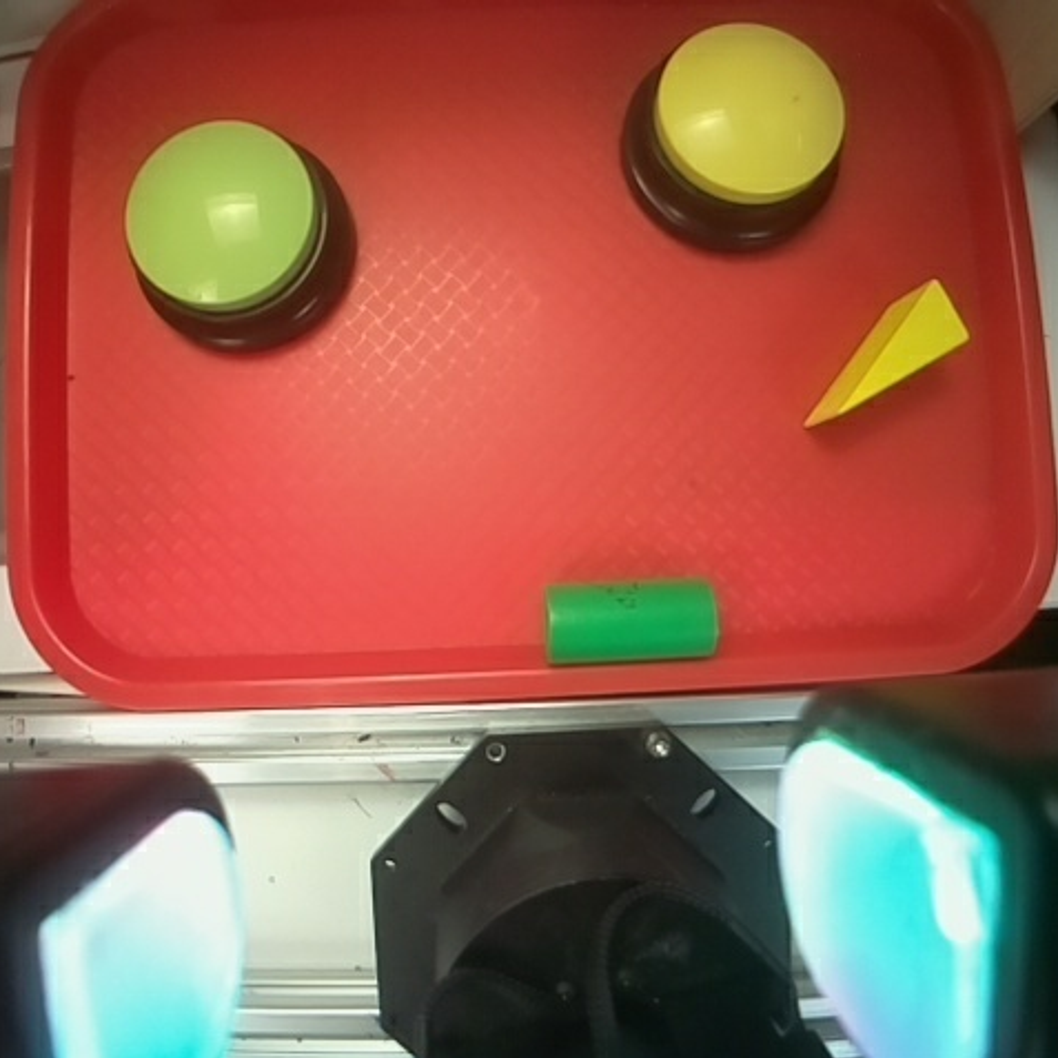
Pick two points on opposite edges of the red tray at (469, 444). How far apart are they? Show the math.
Real size ≈ 41.1 cm
Edges: (9, 354), (1043, 354)
Size in the image = 1043 − 9 = 1034 px
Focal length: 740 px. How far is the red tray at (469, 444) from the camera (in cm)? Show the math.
Depth = focal length × real size / size in the image = 740 × 41.1 / 1034 = 29.4 cm
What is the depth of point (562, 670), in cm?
27.3
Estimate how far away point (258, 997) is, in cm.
28.4
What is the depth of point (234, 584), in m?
0.285
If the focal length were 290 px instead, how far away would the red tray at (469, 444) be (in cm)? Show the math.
Depth = focal length × real size / size in the image = 290 × 41.1 / 1034 = 11.5 cm
